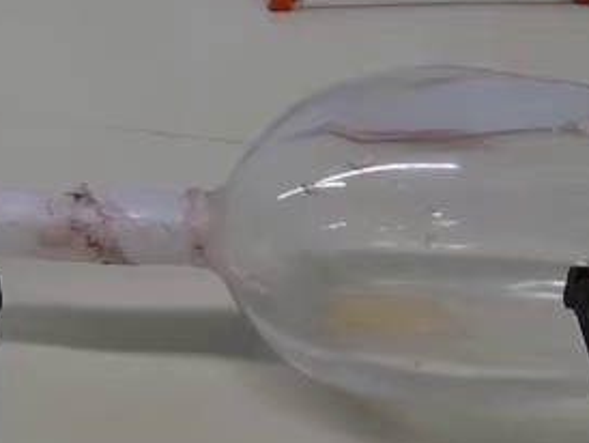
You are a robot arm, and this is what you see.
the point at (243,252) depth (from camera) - 16.6 cm.
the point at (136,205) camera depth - 16.8 cm.
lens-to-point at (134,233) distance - 16.6 cm.
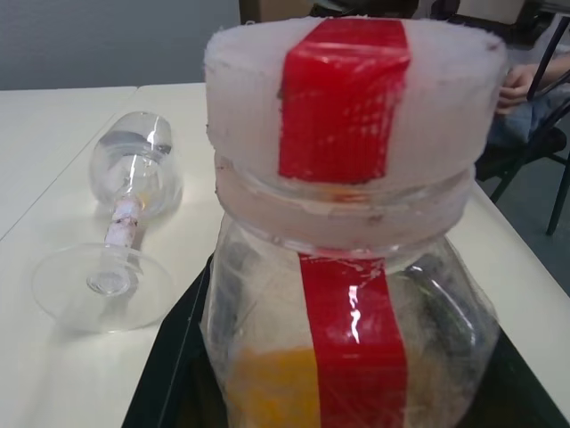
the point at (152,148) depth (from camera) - 28.2 cm.
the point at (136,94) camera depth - 56.2 cm.
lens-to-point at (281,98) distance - 6.4 cm.
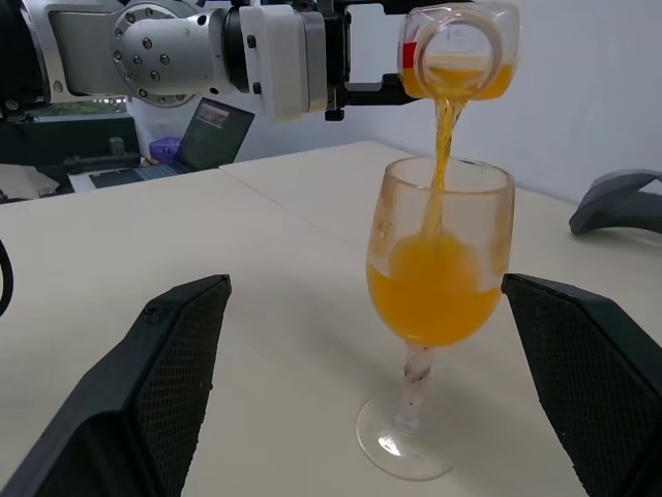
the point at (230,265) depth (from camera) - 44.3 cm.
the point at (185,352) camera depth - 7.3 cm.
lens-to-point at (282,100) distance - 18.7 cm.
